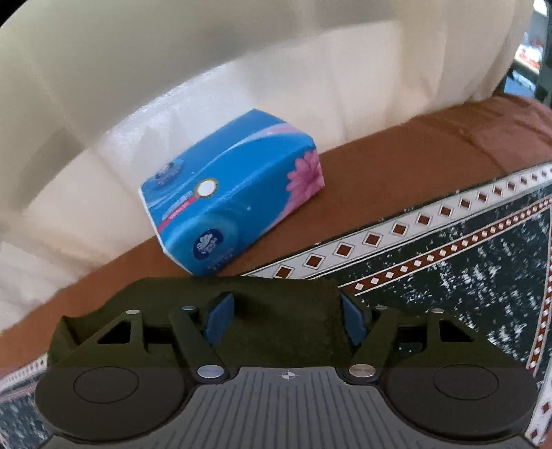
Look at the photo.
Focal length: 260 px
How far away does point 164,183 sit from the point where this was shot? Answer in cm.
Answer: About 19.3 centimetres from the camera.
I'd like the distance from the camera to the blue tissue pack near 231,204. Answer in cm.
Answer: About 17.5 centimetres from the camera.
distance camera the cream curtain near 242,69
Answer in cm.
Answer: It's roughly 17.4 centimetres from the lens.
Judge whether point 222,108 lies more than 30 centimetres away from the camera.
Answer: no
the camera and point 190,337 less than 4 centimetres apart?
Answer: no
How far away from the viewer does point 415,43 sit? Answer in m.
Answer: That's 0.174 metres.
